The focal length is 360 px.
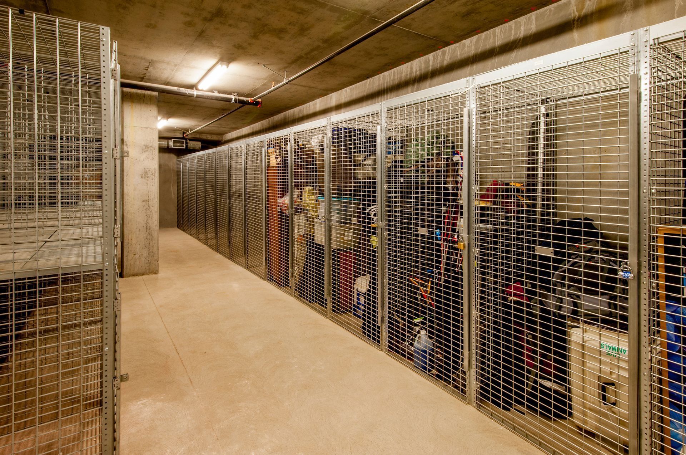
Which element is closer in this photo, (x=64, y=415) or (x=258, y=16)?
(x=64, y=415)

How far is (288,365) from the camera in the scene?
9.89ft

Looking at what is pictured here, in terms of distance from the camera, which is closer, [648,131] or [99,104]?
[648,131]

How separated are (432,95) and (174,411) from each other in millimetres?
2835

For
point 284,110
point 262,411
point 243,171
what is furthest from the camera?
point 284,110

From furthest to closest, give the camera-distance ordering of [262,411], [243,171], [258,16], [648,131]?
[243,171] → [258,16] → [262,411] → [648,131]

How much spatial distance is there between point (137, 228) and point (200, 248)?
2432 mm

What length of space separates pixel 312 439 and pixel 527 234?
1967mm

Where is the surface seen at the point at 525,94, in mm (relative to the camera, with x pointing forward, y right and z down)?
(2355, 1187, -862)

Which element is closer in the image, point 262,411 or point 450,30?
point 262,411

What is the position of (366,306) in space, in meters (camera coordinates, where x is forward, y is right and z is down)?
(3.46, 0.22, 0.75)

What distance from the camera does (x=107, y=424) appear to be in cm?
182

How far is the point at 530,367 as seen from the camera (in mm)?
2109

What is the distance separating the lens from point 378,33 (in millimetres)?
3668

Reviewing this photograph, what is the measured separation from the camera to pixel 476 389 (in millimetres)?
2436

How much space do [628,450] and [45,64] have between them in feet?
11.3

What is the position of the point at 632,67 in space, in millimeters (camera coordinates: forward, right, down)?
(1688, 1350, -748)

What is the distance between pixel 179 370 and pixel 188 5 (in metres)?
3.15

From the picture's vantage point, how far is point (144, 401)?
99.7 inches

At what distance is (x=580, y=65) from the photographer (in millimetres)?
2125

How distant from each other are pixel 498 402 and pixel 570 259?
1103mm

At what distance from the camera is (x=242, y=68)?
4.92 m

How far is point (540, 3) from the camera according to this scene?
299 cm
